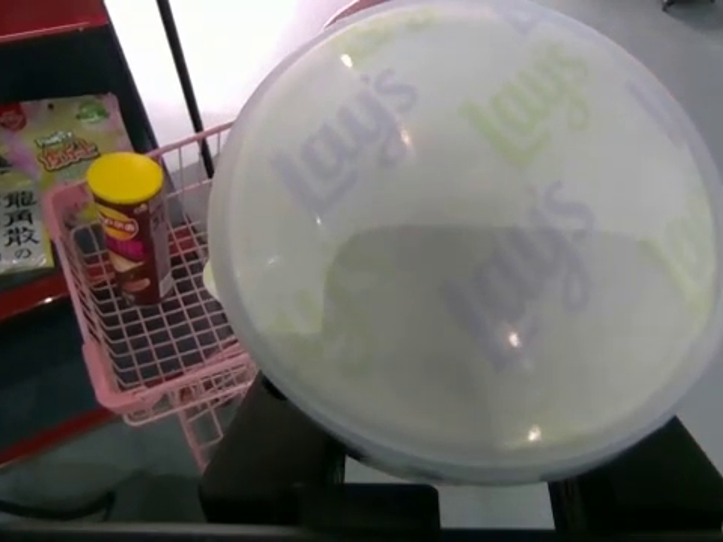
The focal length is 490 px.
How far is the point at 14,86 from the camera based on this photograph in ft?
2.666

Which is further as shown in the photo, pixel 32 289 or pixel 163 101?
pixel 163 101

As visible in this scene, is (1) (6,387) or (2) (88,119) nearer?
(2) (88,119)

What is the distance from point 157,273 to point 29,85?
46.9 centimetres

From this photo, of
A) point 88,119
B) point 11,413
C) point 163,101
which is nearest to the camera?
point 88,119

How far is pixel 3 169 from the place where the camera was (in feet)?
2.718

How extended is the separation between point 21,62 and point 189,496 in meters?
0.845

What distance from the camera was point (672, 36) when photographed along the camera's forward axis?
2.230 metres

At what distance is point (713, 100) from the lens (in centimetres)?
199.7

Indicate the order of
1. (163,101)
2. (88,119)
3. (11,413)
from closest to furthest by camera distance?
(88,119), (11,413), (163,101)

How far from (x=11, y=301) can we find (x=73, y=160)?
0.774ft

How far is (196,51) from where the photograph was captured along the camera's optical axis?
5.616ft

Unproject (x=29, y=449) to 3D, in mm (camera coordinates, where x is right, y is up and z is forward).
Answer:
(-660, -356, 1027)

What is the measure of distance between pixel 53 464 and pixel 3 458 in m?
0.085

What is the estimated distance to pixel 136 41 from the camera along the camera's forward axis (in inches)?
66.17

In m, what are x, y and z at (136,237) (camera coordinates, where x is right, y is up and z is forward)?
(-0.236, 0.035, 0.535)

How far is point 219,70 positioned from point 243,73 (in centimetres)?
7.8

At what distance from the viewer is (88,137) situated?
2.323ft

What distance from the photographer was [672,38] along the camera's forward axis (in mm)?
2222

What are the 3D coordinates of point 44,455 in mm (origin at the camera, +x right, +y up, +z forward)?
(-651, -381, 1060)

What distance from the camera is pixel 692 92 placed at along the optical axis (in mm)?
2017

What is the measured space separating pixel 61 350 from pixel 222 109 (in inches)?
35.27

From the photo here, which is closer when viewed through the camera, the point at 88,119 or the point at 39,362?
the point at 88,119
